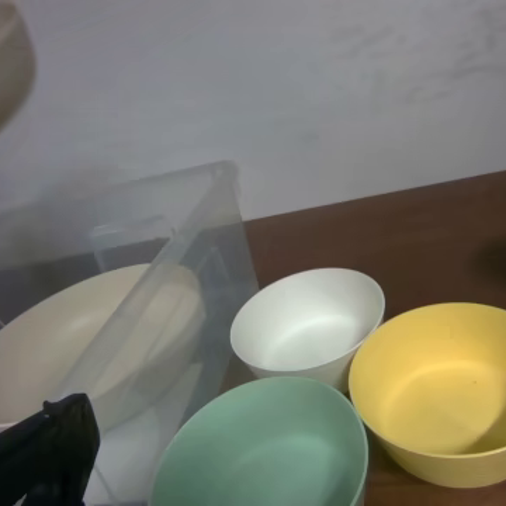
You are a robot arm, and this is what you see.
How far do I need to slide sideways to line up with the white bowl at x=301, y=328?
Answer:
Left: 1.4 cm
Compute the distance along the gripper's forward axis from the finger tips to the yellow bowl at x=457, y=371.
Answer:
Approx. 18.2 cm
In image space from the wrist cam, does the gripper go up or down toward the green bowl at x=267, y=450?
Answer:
Down
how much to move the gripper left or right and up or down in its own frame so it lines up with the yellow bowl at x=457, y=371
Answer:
Right: 9.8 cm, down: 13.6 cm
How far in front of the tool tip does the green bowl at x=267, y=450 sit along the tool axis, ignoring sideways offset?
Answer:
Approx. 14.4 cm
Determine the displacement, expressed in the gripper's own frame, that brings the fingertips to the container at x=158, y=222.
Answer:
Left: 15.6 cm, down: 8.8 cm, forward: 34.4 cm
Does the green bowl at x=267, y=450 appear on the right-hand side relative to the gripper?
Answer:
No
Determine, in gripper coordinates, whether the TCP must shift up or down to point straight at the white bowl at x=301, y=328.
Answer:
Down
